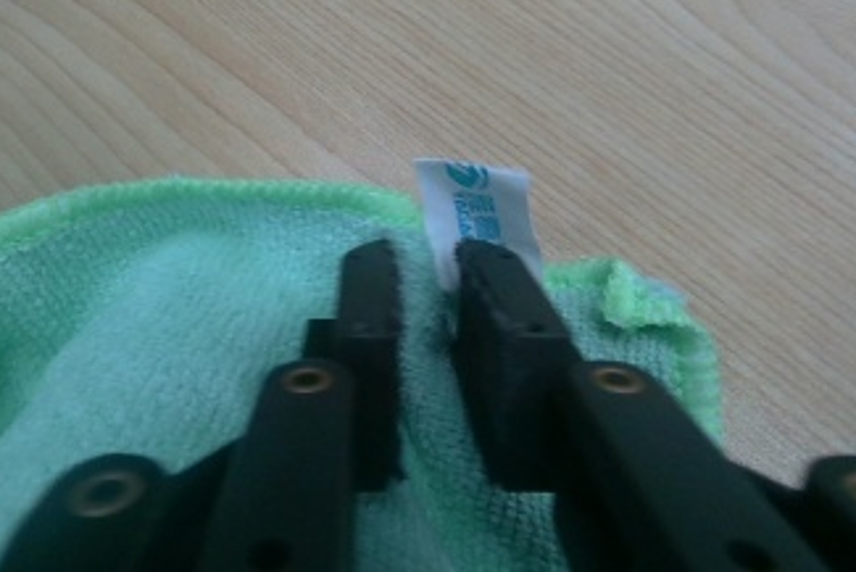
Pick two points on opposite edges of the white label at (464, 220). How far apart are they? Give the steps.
Physical span ≈ 1.8 cm
Opposite edges: (424, 227), (528, 210)
Span in the image = √((528 - 424)² + (227 - 210)²) = 105 px
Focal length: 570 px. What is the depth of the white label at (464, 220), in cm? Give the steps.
Depth = focal length × physical span / span in the image = 570 × 1.8 / 105 = 9.8 cm
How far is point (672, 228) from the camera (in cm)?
11.9
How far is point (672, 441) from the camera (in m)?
0.059
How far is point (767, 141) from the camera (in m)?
0.126
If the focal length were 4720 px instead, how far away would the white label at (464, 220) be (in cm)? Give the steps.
Depth = focal length × physical span / span in the image = 4720 × 1.8 / 105 = 80.9 cm
